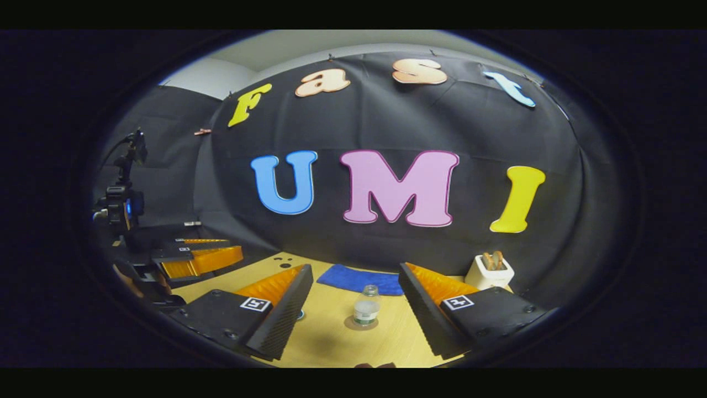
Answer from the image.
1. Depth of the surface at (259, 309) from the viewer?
It's roughly 7.0 centimeters from the lens.
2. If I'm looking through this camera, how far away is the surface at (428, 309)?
I'd say 7.8 centimeters.
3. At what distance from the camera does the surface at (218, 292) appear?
Roughly 7.6 centimeters from the viewpoint.
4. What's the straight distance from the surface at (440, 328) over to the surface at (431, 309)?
Best guess: 1.6 centimeters.
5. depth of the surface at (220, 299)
I'd estimate 6.9 centimeters.
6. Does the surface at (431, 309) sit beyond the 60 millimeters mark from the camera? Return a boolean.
true
